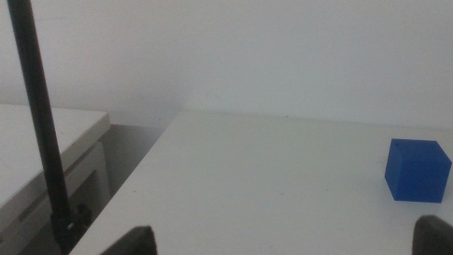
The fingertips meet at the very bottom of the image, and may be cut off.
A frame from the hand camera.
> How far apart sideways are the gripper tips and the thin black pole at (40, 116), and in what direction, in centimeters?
24.7 left
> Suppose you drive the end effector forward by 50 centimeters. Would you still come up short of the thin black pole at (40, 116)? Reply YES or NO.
NO
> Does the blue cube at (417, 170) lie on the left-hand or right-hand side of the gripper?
right
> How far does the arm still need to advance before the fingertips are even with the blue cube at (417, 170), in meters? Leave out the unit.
0.306
